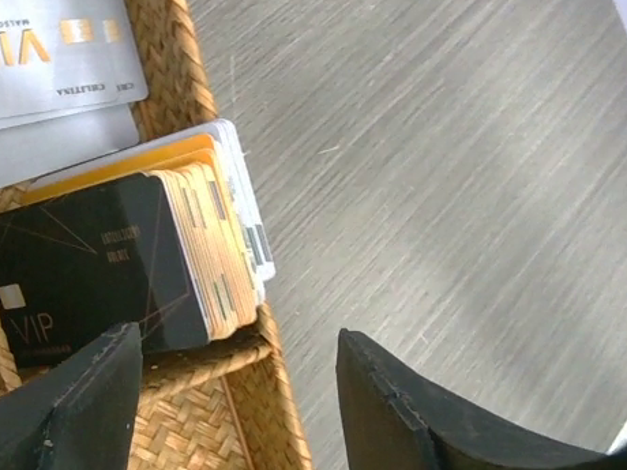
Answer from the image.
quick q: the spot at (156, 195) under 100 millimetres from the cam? no
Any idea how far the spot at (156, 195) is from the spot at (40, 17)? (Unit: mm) 97 millimetres
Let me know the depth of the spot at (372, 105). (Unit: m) 0.31 metres
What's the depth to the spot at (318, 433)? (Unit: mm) 289 millimetres
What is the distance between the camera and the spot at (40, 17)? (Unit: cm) 21 centimetres
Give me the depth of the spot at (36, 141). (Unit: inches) 8 inches
